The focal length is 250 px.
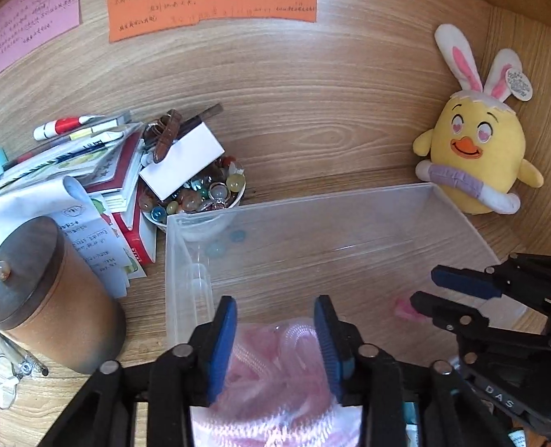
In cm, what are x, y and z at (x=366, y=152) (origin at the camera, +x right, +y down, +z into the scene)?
(13.3, -10.7, 34.7)

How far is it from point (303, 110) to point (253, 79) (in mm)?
73

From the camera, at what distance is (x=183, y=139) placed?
0.636 feet

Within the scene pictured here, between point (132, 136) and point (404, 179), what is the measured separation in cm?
37.1

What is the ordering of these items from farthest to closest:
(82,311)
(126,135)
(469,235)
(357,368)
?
(469,235) → (126,135) → (82,311) → (357,368)

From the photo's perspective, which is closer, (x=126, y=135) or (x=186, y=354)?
(x=186, y=354)

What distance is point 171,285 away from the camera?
137 mm

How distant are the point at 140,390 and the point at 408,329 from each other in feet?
0.705

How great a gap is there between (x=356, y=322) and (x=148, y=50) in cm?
32.1

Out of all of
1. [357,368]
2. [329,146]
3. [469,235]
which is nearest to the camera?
[357,368]

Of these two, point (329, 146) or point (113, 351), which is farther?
point (329, 146)

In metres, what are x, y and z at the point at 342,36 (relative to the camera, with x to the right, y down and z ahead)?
(0.074, -0.213, 0.221)

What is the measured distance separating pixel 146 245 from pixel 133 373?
16.4 cm

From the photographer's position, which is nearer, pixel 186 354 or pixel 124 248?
pixel 186 354

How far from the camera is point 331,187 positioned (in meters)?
0.342

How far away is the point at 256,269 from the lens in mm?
237

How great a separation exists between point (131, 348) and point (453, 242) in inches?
12.51

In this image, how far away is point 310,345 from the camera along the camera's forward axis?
0.149m

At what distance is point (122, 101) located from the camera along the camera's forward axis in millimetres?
205

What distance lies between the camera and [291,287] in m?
0.225

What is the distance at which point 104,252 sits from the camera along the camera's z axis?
0.190 meters

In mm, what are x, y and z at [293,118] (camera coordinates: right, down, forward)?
(21, -125, 283)

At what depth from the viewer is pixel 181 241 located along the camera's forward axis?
188mm
